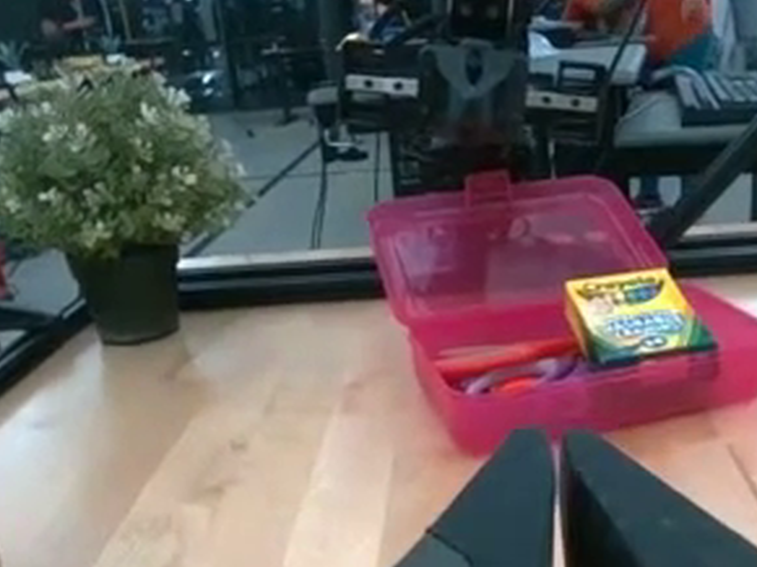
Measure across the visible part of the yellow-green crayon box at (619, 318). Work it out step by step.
Physical span: about 7.6 cm
Endpoints: (572, 326), (690, 307)
Span in the image = sqrt((690 - 572)^2 + (326 - 307)^2) = 120 px
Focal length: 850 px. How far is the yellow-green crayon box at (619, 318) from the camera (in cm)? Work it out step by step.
Distance = focal length * physical span / span in the image = 850 * 7.6 / 120 = 53.8 cm
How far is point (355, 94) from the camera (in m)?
0.576
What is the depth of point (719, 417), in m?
0.505
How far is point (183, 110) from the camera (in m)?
0.681
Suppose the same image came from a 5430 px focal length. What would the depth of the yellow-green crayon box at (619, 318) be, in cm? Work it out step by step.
Distance = focal length * physical span / span in the image = 5430 * 7.6 / 120 = 343.9 cm
